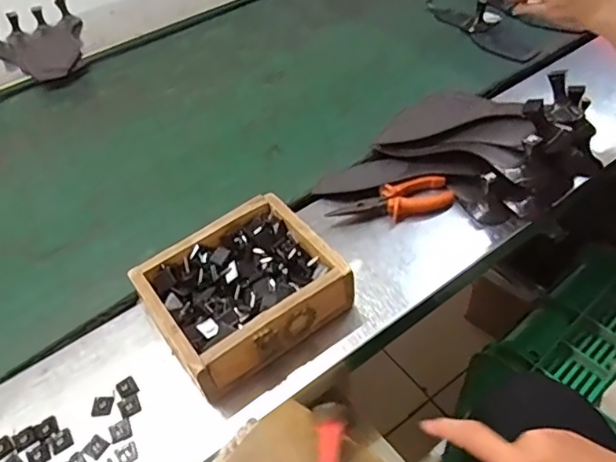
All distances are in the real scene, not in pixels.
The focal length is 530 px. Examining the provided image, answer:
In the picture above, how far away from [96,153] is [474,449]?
27.42 inches

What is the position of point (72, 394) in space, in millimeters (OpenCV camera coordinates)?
(-232, 161, 522)

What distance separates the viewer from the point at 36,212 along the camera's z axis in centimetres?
74.9

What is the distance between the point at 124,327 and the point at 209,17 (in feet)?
2.692

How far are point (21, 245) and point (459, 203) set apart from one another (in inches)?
22.78

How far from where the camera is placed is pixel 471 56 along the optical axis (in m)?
0.959

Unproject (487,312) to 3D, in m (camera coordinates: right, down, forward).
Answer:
(0.490, 0.222, 1.440)

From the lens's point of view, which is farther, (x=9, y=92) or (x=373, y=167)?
(x=9, y=92)

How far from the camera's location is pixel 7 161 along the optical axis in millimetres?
842

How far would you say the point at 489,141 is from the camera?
2.063 ft

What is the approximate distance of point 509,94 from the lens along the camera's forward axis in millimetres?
817

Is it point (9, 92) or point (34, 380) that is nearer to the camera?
point (34, 380)

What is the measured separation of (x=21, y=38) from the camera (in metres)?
1.064

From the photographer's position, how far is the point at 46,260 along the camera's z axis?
686 millimetres

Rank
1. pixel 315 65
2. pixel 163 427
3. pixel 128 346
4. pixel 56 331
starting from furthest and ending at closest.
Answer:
pixel 315 65, pixel 56 331, pixel 128 346, pixel 163 427

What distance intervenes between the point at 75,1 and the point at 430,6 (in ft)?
4.545

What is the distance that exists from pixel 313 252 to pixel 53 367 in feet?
0.974

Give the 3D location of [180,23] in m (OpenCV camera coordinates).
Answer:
(-0.277, -0.451, 1.145)

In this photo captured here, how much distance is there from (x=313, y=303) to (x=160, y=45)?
2.591 feet

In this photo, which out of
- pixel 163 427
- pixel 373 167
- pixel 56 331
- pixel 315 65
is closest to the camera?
pixel 163 427

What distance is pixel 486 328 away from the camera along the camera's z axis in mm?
1476

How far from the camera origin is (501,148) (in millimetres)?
611

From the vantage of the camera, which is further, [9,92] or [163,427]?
[9,92]
